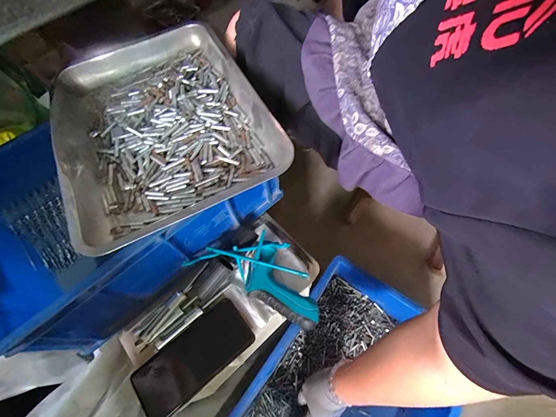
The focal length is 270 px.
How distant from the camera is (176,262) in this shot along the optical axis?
0.40 m

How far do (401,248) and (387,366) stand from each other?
44.4cm

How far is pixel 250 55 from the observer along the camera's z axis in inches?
16.21

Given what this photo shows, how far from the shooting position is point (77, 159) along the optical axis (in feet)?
1.14

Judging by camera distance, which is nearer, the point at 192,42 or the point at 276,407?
the point at 192,42

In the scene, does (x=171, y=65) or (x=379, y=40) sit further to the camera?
(x=171, y=65)

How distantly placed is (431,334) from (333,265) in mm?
267

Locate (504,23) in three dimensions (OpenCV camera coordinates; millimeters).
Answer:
(114, -93, 135)

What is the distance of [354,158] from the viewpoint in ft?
1.09

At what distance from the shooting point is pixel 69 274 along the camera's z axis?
17.50 inches

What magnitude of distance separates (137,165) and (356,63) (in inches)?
12.29

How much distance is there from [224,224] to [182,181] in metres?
0.12

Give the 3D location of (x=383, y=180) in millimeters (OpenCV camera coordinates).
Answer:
(130, -35, 330)

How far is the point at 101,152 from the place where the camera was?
0.37 metres

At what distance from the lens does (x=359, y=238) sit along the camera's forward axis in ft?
2.43

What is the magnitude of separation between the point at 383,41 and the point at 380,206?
590mm

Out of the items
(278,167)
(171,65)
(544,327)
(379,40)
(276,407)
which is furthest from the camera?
(276,407)

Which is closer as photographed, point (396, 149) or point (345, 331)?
point (396, 149)

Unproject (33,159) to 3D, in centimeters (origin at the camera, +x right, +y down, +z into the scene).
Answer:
(-39.1, -7.8, 42.9)

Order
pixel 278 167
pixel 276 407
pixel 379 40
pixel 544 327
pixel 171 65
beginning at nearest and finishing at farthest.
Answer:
pixel 544 327 → pixel 379 40 → pixel 278 167 → pixel 171 65 → pixel 276 407

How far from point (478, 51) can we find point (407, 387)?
12.95 inches

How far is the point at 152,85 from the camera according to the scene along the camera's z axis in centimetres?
41.5

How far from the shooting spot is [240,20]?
421 mm
